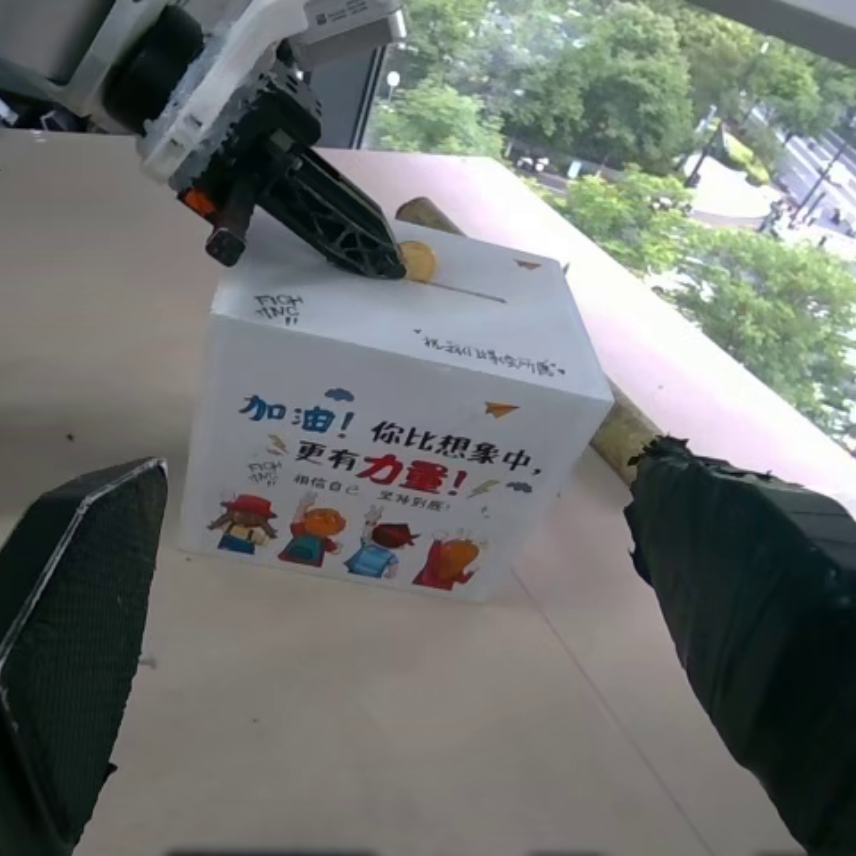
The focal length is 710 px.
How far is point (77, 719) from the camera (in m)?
0.071
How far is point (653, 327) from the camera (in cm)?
68.5
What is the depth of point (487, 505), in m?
0.340
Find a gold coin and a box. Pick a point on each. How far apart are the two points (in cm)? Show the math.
Gold coin: at (419, 259), depth ≈ 33.7 cm
Box: at (387, 428), depth ≈ 31.5 cm
Gap in the image plane ≈ 8.3 cm
Depth gap = 33.7 - 31.5 = 2.2 cm
Distance = √(gap in the image plane² + depth gap²) = √(8.3² + 2.2²) = 8.6 cm
